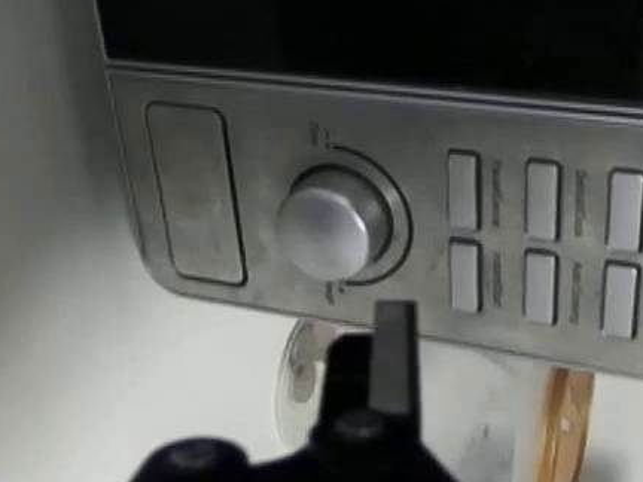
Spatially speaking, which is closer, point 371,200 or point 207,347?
point 371,200

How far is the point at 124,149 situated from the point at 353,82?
0.277 ft

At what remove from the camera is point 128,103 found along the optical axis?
323mm

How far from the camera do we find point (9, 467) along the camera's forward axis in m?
0.353

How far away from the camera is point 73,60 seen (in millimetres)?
338

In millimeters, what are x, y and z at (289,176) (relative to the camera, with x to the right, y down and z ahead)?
(-9, -18, 309)

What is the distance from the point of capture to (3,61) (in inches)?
12.39

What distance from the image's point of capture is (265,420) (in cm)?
48.5

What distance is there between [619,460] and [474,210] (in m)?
0.616

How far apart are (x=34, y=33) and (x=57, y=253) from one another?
69mm

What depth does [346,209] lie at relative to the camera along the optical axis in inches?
11.58

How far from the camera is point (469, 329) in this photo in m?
0.303

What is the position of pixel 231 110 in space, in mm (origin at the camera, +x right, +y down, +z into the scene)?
(-25, -36, 307)

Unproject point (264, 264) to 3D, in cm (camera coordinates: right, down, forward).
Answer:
(-1.7, 0.7, 32.8)

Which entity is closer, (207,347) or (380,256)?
(380,256)

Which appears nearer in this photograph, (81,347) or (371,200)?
(371,200)

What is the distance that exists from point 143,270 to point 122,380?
1.58 inches

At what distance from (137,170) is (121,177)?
0.033 m

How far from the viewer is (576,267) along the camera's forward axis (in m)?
0.278

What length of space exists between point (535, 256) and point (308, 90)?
2.94 inches

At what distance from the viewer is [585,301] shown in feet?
0.926
